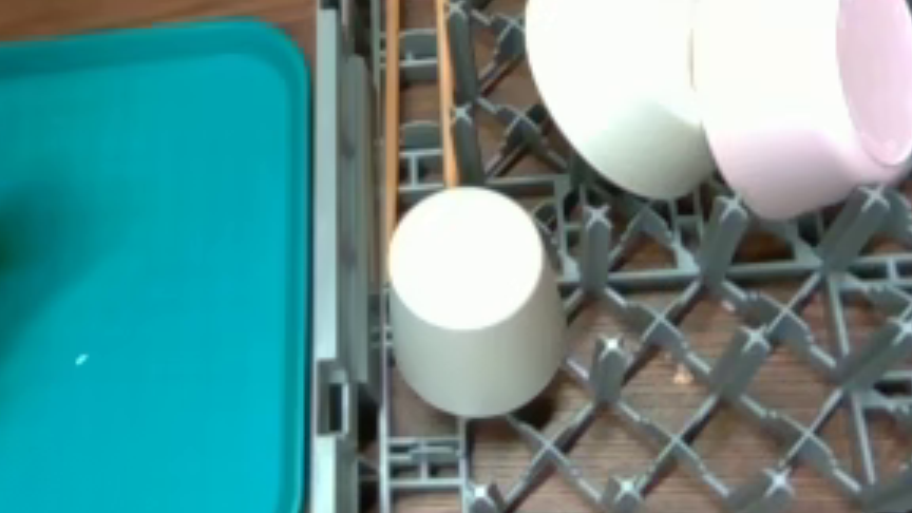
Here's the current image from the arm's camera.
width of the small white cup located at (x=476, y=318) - 6.3 cm
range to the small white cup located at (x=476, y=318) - 36.5 cm
